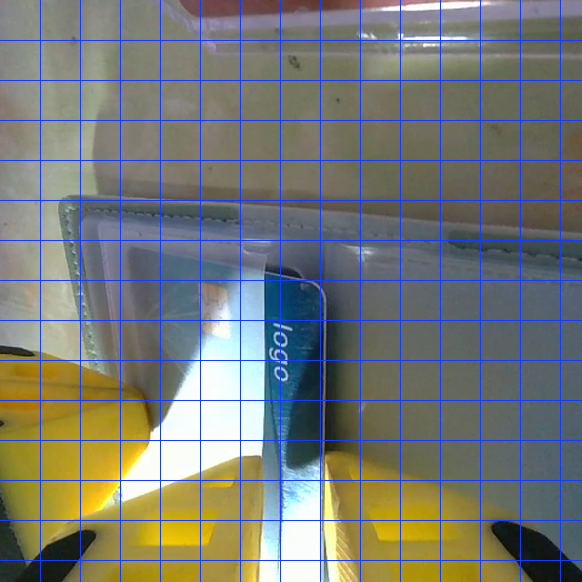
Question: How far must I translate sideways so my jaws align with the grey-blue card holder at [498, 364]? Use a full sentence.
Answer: The horizontal offset in the image from the tool tip to the grey-blue card holder at [498, 364] is 3.3 cm to the right.

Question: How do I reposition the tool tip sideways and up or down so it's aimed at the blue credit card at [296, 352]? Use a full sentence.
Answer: Aligning the claw with the blue credit card at [296, 352] in the gripper frame takes 0.1 cm to the right and 2.5 cm up.

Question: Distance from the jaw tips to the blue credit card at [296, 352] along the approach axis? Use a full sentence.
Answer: Measured along the approach axis, the fingertips are short of the blue credit card at [296, 352] by 0.5 cm.

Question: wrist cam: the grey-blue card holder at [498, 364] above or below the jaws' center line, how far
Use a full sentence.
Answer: Seen from the wrist camera, the grey-blue card holder at [498, 364] sits off the gripper axis vertically, at 3.0 cm up.

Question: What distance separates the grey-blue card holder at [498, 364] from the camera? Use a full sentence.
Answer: Seen from the camera, the grey-blue card holder at [498, 364] lies at a depth of 7.5 cm.

